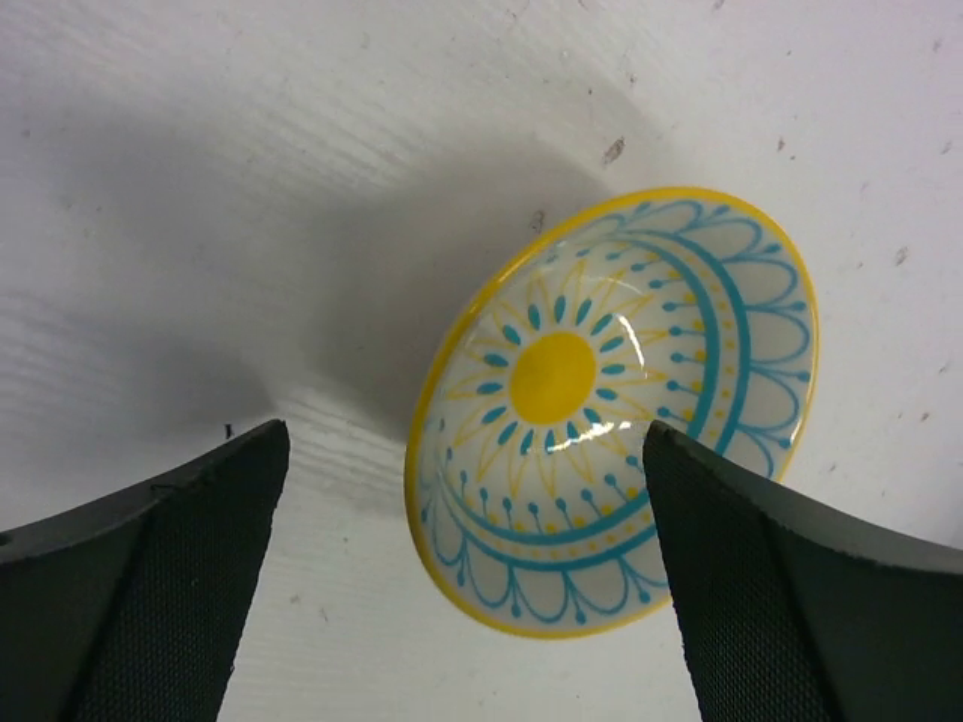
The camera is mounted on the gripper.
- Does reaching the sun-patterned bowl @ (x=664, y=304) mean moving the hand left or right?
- Right
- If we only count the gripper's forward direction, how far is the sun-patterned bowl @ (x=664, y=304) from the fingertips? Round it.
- 5cm
